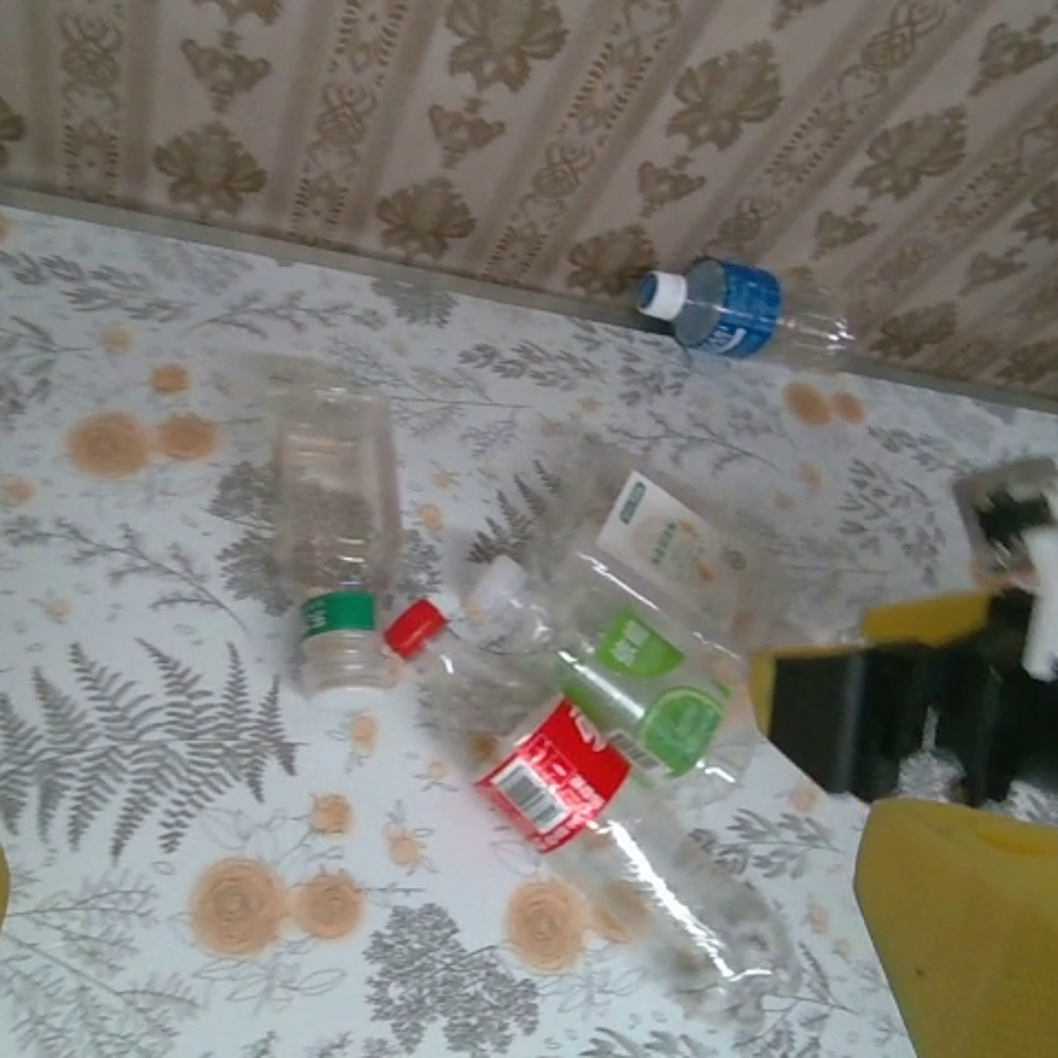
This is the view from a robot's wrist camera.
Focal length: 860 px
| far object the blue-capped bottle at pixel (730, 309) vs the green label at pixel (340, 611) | The blue-capped bottle |
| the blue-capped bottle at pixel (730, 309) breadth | 6 cm |
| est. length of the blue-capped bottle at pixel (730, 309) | 16 cm |
